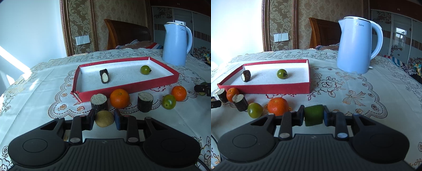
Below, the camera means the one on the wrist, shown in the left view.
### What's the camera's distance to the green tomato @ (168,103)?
0.173 m, roughly.

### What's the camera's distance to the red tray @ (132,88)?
0.233 m, roughly.

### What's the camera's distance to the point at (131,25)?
1.529 m, roughly.

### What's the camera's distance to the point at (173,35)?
0.354 m, roughly.

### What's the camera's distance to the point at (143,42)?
1.609 m, roughly.

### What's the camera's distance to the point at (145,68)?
0.304 m, roughly.

